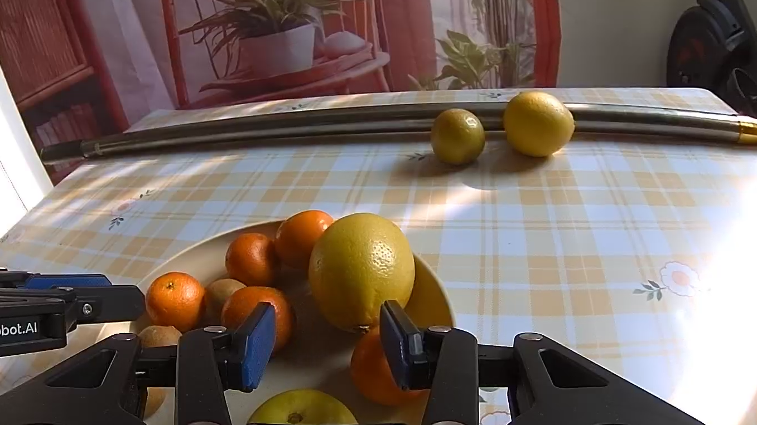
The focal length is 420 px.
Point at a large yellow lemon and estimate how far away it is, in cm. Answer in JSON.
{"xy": [360, 262], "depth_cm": 19.0}
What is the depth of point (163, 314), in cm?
21.9
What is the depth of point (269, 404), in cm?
13.9
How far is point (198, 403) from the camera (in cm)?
6.4
